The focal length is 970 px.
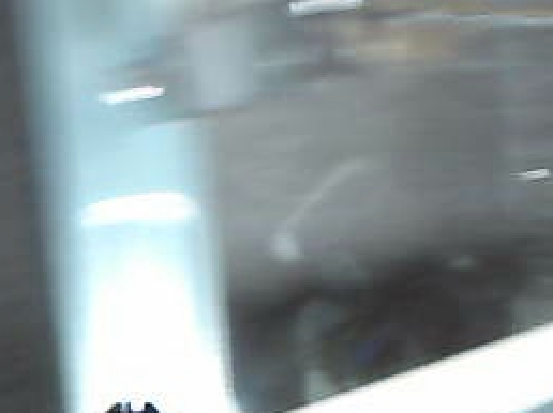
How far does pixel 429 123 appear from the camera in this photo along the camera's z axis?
0.933ft

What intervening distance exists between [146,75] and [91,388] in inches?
2.25

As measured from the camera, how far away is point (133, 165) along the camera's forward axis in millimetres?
172

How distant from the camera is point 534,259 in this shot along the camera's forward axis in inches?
12.82

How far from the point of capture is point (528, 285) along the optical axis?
12.71 inches

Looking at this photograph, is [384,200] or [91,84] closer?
[91,84]

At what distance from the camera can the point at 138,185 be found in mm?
172

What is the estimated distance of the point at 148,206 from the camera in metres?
0.174

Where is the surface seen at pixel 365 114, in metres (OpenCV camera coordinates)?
(0.023, -0.024, 0.263)

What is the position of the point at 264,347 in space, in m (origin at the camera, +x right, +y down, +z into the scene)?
(-0.003, 0.034, 0.236)

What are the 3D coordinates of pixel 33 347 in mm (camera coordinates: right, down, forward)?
(-49, 29, 191)

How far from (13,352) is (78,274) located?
3.6cm

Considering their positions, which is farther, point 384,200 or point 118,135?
point 384,200

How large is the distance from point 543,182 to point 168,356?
18.7 centimetres

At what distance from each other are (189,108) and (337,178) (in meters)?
0.080

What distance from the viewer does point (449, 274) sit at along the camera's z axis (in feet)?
0.955

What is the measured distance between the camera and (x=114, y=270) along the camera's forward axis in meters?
0.168

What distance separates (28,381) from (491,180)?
6.66 inches

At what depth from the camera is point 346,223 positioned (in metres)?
0.258

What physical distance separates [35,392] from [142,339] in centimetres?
3.4
